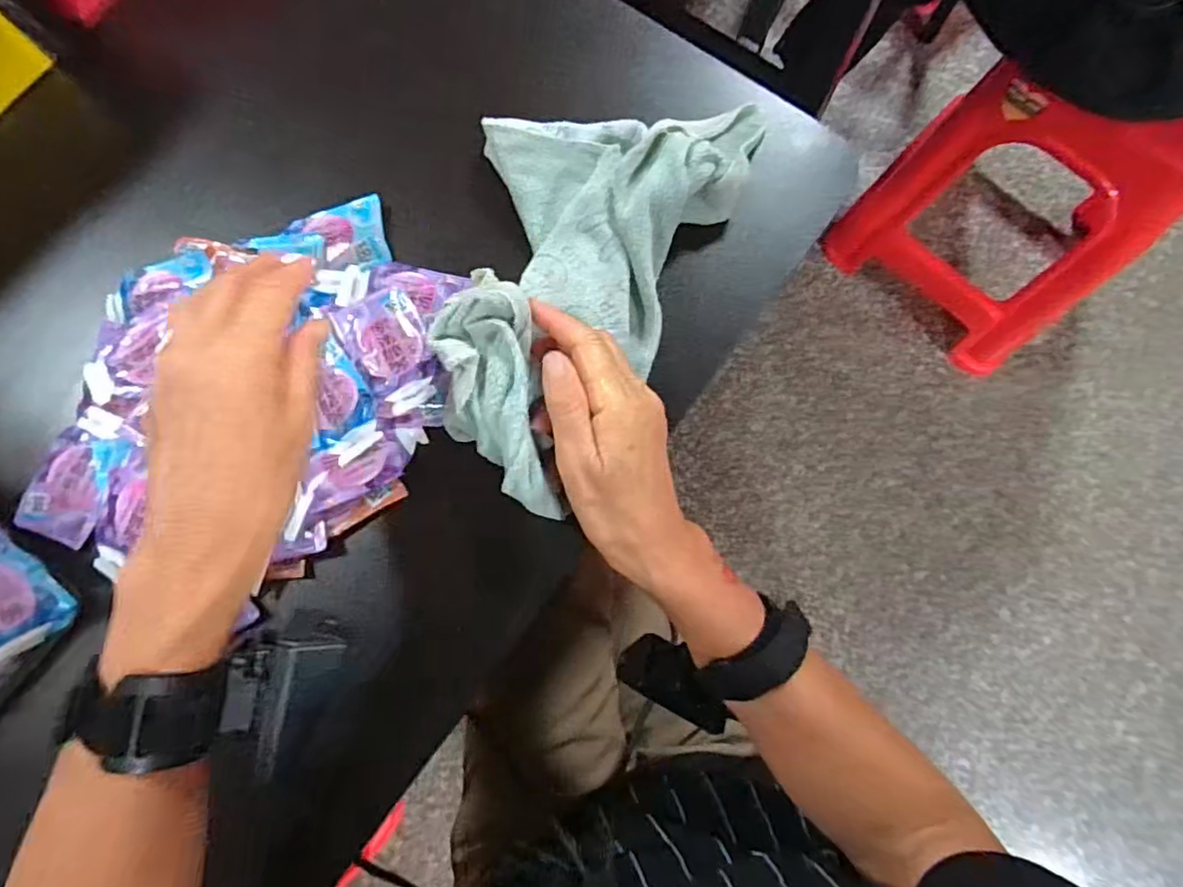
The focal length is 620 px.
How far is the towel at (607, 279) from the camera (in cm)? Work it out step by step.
Endpoints: (745, 104), (534, 515)
True size ≈ 27.0 cm
Size in the image = √((745 − 534)² + (515 − 104)²) = 462 px
Depth = focal length × true size / size in the image = 620 × 27.0 / 462 = 36.2 cm
